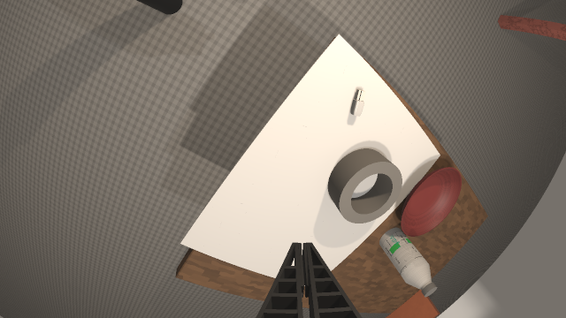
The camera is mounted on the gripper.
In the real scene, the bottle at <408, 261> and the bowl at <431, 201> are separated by 15.2 cm, point to point.
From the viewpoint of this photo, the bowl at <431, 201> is 47.5 cm away.
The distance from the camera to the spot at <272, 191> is 37.2 cm.
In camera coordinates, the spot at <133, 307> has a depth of 132.1 cm.
